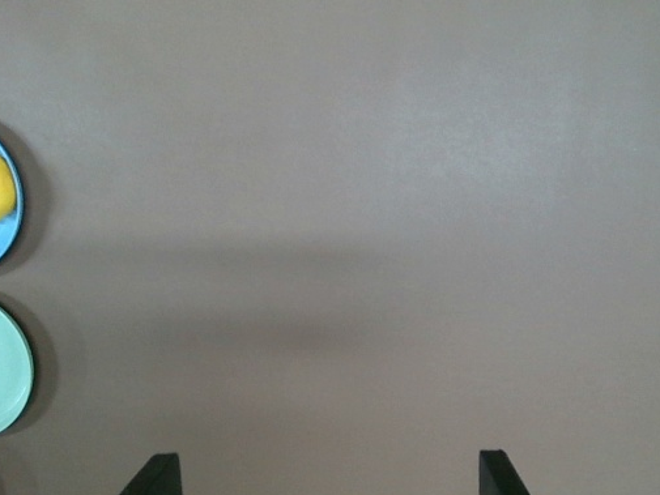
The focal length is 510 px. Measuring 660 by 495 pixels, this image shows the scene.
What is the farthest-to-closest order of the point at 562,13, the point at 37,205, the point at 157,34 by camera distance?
1. the point at 37,205
2. the point at 157,34
3. the point at 562,13

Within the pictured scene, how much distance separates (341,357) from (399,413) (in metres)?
0.10

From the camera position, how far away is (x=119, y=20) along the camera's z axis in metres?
0.59

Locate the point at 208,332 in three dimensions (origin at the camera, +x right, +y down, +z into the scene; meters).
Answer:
(-0.147, 0.104, 0.621)

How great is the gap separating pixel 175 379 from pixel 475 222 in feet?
1.34

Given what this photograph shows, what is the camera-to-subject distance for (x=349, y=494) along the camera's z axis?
624 millimetres

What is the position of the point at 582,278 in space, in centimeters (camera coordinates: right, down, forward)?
(28.9, 3.6, 55.8)

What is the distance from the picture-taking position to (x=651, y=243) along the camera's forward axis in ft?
1.79

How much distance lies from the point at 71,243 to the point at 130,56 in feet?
0.75

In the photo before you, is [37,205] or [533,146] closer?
[533,146]

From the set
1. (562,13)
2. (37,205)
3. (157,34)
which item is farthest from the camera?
(37,205)

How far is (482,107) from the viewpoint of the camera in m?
0.55

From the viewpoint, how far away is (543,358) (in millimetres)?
575

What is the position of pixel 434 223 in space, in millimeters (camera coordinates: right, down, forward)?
(120, -26, 572)

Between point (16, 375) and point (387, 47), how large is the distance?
1.972 feet

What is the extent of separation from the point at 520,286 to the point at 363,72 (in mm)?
299

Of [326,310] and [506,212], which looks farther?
[326,310]

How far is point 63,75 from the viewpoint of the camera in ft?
1.98

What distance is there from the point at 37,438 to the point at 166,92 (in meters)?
0.47

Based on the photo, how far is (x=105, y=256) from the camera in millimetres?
625

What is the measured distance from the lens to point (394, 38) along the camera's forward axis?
55.5cm

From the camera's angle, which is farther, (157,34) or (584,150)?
(157,34)

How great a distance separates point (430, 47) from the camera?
21.68 inches
